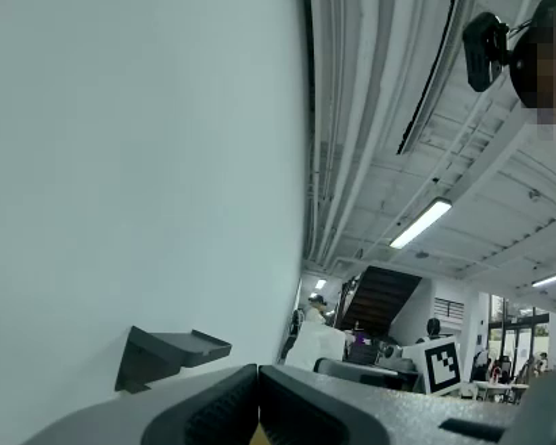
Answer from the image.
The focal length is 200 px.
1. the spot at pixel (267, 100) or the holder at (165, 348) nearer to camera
holder at (165, 348)
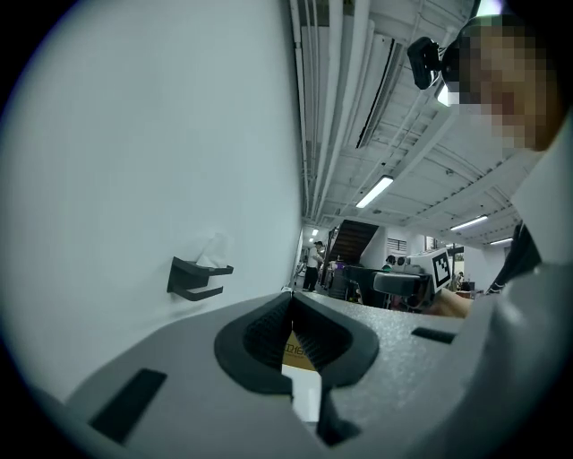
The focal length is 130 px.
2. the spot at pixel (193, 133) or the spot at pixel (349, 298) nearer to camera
spot at pixel (193, 133)
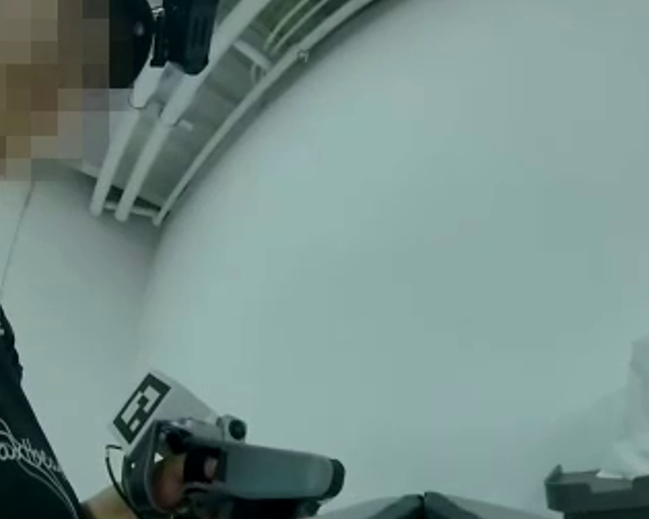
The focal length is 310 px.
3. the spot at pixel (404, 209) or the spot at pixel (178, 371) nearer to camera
spot at pixel (404, 209)
